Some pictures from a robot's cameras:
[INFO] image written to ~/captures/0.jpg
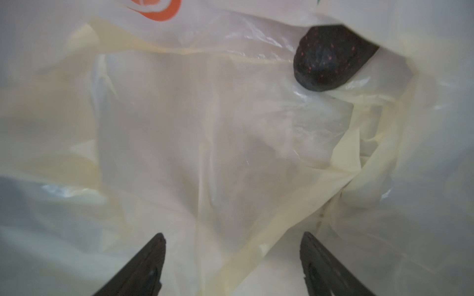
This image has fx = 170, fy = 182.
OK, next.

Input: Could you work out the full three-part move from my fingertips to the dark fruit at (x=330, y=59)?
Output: 3.1 in to the right, 3.4 in up and 3.2 in forward to reach the dark fruit at (x=330, y=59).
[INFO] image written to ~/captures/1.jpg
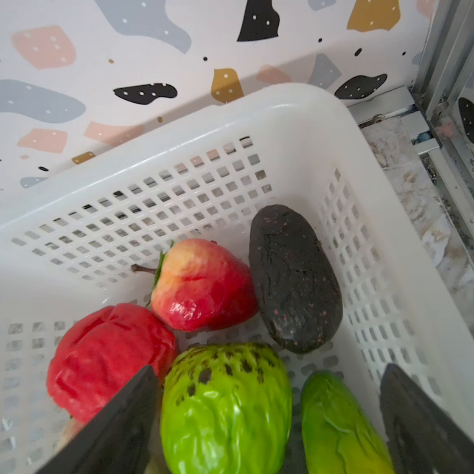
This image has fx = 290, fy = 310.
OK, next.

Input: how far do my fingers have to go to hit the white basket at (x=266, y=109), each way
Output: I'd say 0.0 in to the left, 2.6 in up and 3.9 in forward.
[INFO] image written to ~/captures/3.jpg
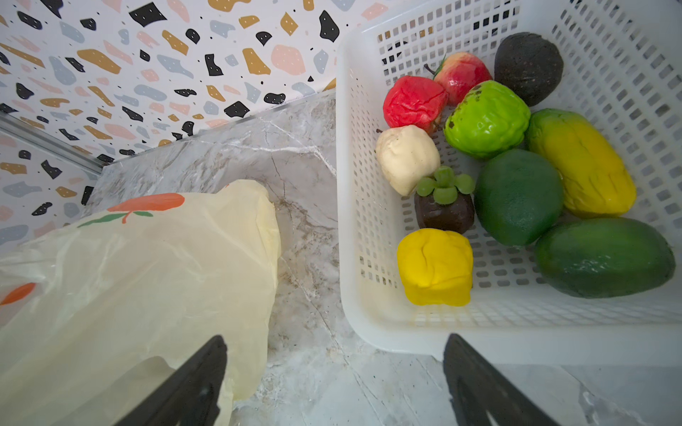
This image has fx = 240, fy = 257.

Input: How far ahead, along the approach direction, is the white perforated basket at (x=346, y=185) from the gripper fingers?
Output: Around 5.7 in to go.
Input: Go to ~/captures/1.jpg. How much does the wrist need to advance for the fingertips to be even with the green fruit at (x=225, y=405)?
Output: 0.8 in ahead.
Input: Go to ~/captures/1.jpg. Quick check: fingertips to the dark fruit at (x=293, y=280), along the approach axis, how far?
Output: About 2.8 in.
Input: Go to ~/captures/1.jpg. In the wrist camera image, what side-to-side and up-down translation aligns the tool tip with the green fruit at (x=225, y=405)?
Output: 0.8 in to the left and 1.9 in down.
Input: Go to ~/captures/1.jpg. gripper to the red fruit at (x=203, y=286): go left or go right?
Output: Left.
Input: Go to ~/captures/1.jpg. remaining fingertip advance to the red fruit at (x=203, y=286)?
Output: About 3.3 in.
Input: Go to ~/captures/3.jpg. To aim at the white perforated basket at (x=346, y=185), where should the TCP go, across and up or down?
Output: 0.5 in to the right and 0.3 in up, then it's aligned.
